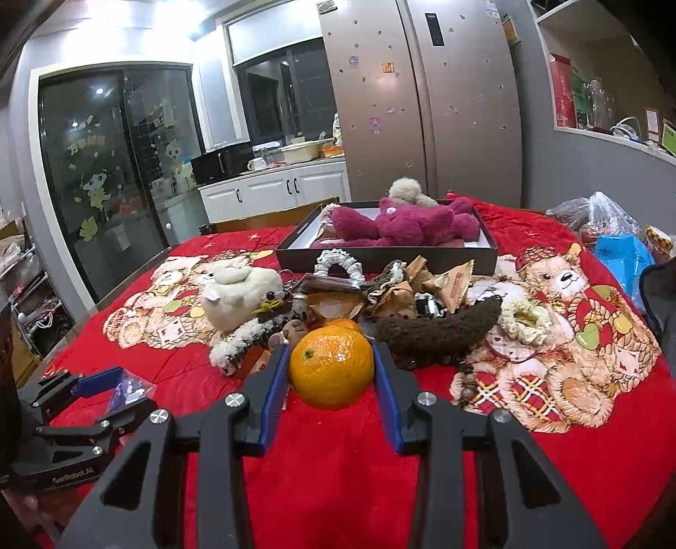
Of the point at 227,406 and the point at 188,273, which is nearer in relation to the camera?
the point at 227,406

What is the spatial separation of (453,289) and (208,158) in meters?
2.092

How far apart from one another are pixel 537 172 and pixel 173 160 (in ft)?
8.100

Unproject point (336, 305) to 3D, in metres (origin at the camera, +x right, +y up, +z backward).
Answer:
(0.005, -0.022, -0.258)

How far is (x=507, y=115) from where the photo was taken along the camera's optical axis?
782 mm

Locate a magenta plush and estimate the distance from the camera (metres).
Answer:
(401, 224), 0.327 metres

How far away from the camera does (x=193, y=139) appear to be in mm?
1885

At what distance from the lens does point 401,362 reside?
0.203 meters

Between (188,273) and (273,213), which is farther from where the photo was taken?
(273,213)

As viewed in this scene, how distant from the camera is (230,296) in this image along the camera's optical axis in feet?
0.855

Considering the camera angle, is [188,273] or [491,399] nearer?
[491,399]

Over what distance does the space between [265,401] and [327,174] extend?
1707 mm

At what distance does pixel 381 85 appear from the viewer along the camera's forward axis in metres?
0.902

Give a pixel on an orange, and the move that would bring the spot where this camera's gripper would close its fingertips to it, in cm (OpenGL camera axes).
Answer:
[332,365], offset (-0.1, 0.5, 3.3)

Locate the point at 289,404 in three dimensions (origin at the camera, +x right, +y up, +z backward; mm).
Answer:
(-35, -101, -197)

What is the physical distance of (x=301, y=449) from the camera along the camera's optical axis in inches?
6.33

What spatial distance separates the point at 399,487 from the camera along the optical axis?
0.124 metres

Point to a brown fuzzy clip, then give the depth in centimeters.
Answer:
[440, 331], 19.1 centimeters

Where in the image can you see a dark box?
[388, 255]

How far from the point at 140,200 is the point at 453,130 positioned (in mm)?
2023

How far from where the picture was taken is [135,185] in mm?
1400
